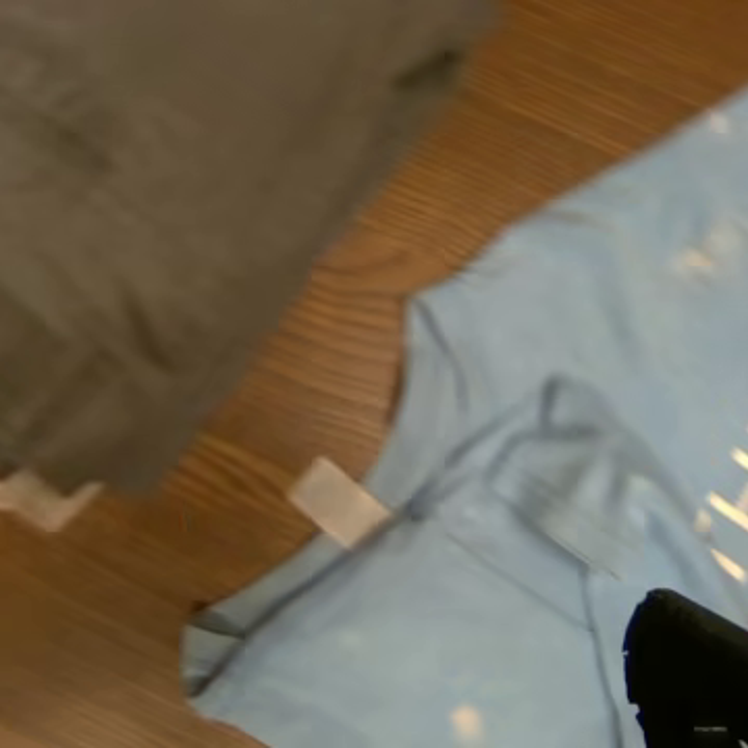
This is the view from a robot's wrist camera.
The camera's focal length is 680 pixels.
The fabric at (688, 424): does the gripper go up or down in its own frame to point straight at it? In the gripper's own frame, the vertical direction toward the fabric at (688, 424) is down.
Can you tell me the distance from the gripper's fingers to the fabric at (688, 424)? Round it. The fingertips are 29 cm from the fabric at (688, 424).
